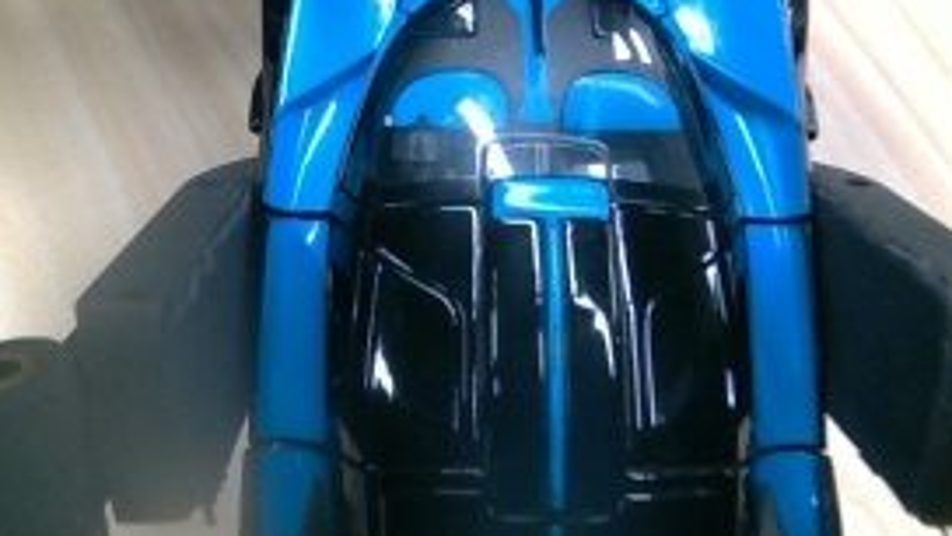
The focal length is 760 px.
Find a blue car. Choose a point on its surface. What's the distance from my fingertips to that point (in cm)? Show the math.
Where the fingertips would meet: pixel (514, 208), depth ≈ 11.2 cm
Blue car: pixel (533, 418), depth ≈ 6.9 cm
Forward = object depth − fingertip depth = 6.9 − 11.2 = -4.3 cm
Right of the fingertips ≈ -0.2 cm
Down from the fingertips ≈ 1.7 cm
Distance = √(forward² + right² + down²) = √((-4.3)² + (-0.2)² + 1.7²) = 4.6 cm
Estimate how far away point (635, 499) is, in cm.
6.8
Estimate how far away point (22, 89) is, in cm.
17.8
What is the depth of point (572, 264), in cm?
7.2
